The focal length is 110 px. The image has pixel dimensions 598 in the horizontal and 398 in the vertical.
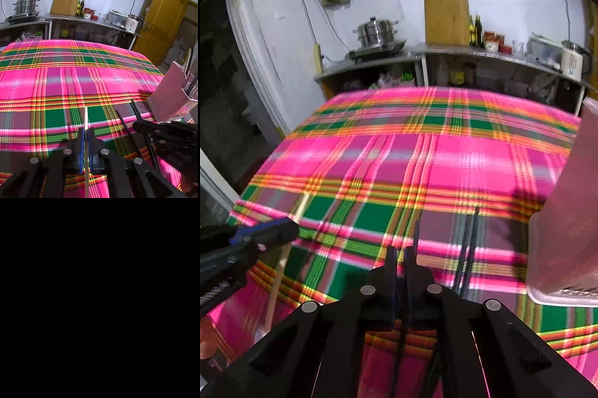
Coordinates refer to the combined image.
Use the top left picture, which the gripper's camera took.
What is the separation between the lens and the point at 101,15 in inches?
45.26

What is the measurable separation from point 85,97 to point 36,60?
19.5 cm

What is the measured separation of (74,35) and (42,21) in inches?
22.62

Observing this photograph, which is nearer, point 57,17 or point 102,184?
point 102,184

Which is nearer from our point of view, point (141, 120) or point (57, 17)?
point (141, 120)

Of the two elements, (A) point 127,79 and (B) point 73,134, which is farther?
(A) point 127,79

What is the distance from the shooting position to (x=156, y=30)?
1.21 m

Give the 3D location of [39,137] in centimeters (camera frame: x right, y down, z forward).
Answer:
(-9.5, 6.1, 14.4)

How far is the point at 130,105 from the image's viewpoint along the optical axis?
25.5cm

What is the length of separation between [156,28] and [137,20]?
1.465ft

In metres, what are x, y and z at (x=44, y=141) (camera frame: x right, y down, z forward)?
(-0.085, 0.067, 0.144)

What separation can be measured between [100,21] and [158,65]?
2.63 m

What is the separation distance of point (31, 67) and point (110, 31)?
1440 millimetres

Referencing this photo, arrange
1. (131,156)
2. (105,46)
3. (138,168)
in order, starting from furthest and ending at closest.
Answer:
(105,46) → (131,156) → (138,168)

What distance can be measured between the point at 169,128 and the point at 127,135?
8.6cm

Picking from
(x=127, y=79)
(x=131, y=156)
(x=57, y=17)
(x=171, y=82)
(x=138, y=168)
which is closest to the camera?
(x=138, y=168)

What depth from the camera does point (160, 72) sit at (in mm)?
496

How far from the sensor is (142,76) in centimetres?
38.0

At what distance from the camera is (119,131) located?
0.657ft

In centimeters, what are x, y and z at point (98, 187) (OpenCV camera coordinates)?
(0.3, 13.5, 12.3)

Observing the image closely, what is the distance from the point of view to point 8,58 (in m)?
0.24

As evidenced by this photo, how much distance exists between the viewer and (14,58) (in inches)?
9.60

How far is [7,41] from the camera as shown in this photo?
721 millimetres
